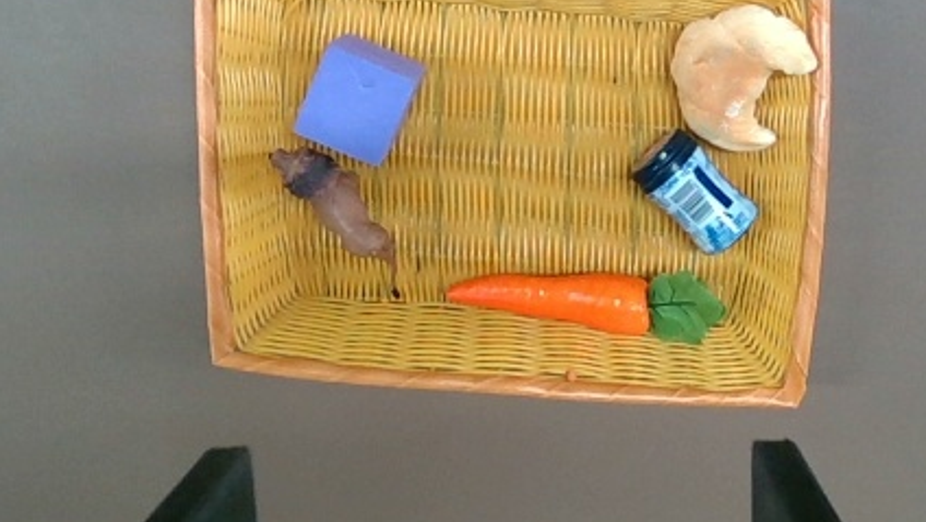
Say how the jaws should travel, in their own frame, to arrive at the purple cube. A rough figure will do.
Left by 11cm, up by 6cm and forward by 37cm

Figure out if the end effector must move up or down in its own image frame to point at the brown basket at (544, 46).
Up

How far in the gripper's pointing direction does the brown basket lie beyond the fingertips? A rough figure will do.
43cm

